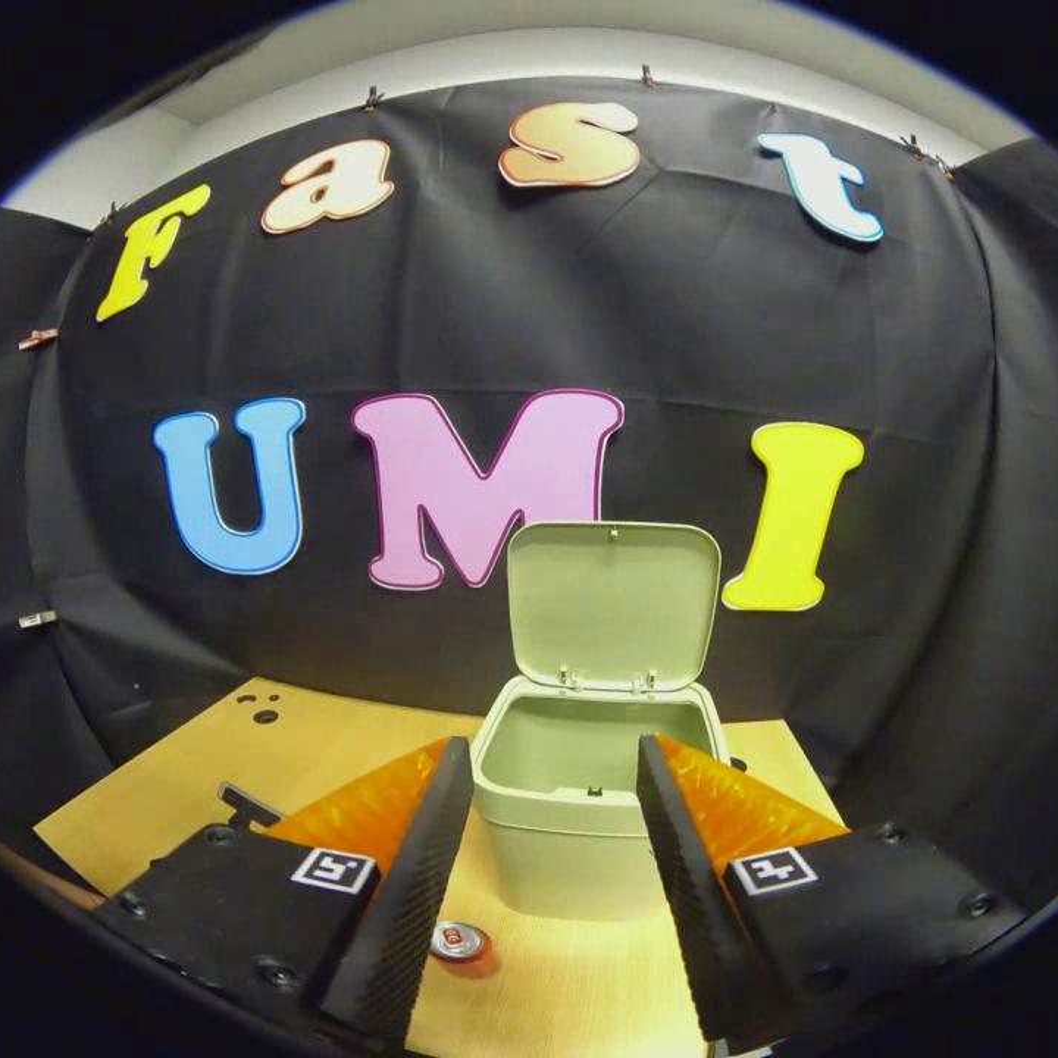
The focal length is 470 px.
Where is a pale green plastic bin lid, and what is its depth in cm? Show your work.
Position in the image: (610, 578)
Endpoints: (510, 603), (716, 608)
Apparent span = √((716 - 510)² + (608 - 603)²) = 206 px
Actual span ≈ 19.4 cm
Distance from the camera = focal length · actual span / apparent span = 470 · 19.4 / 206 = 44.3 cm
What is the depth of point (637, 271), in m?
0.48
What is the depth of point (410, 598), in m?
0.67
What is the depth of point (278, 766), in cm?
60.4
